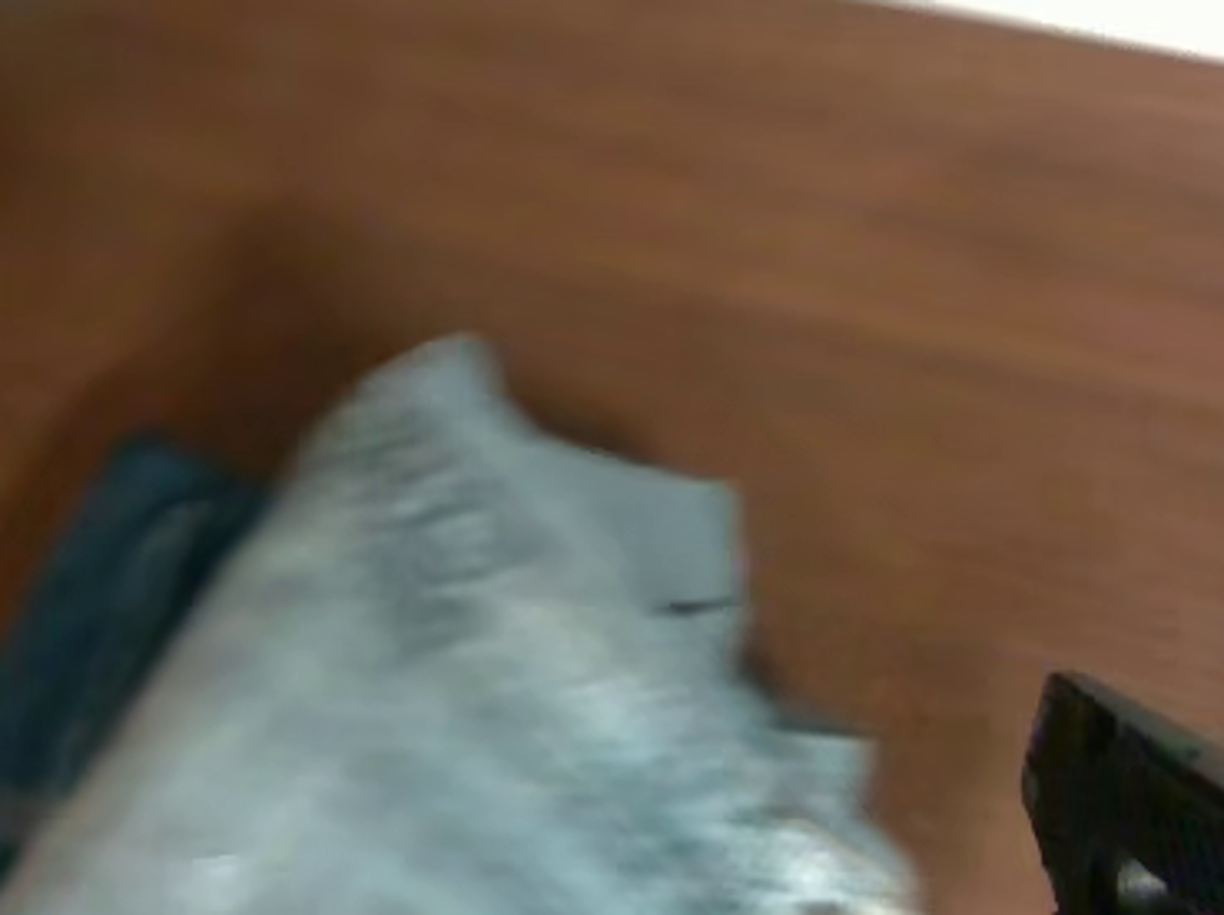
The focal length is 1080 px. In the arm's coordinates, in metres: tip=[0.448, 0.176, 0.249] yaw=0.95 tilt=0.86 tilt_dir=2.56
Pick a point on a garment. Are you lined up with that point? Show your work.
Garment: at (449, 754)
Where the gripper would land if lowered straight down: (539, 790)
Error right in the picture ≈ -0.022 m
Error up in the picture ≈ 0.008 m
Picture right, in the arm's axes = (cos(yaw), sin(yaw)) = (cos(0.95), sin(0.95)) = (0.582, 0.813)
Picture up, in the arm's axes = (-sin(yaw), cos(yaw)) = (-0.813, 0.582)
Move = error right · picture right + error up · picture up = -0.022 · (0.582, 0.813) + 0.008 · (-0.813, 0.582) = (-0.019, -0.013) m
Target = tip + move = (0.448, 0.176) + (-0.019, -0.013) = (0.429, 0.163) m
Length of the move = √((-0.019)² + (-0.013)²) = 0.023 m
Lined up (within 0.02 m)? 0.023 ≥ 0.02, so no
